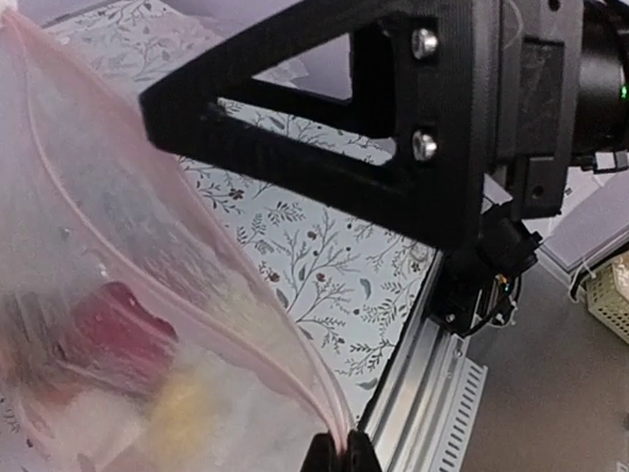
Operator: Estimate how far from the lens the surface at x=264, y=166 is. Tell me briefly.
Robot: Measured from the camera, the surface at x=264, y=166 is 92 millimeters away.
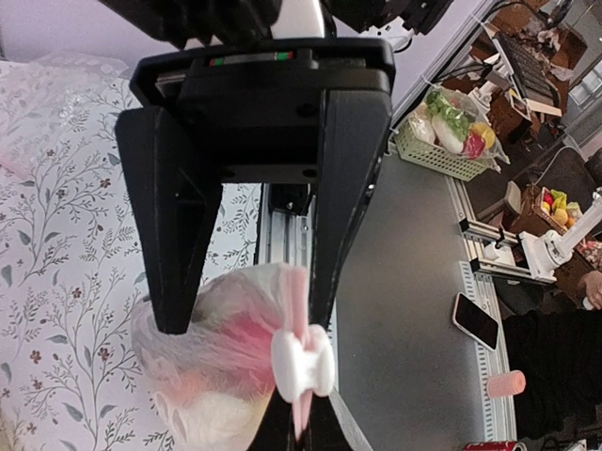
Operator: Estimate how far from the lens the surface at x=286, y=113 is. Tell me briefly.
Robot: Measured from the camera, the surface at x=286, y=113 is 104 millimeters away.
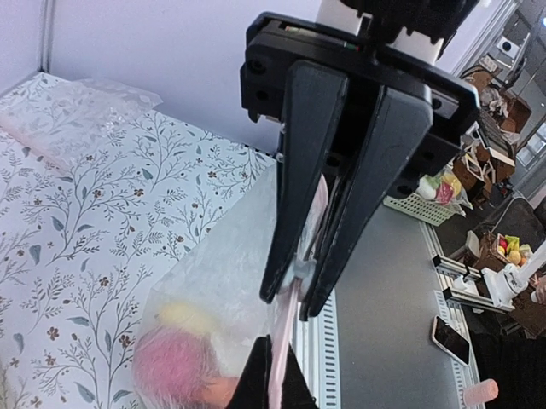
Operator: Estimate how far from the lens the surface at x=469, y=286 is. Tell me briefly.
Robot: Measured from the camera, the surface at x=469, y=286 is 747 millimeters away.
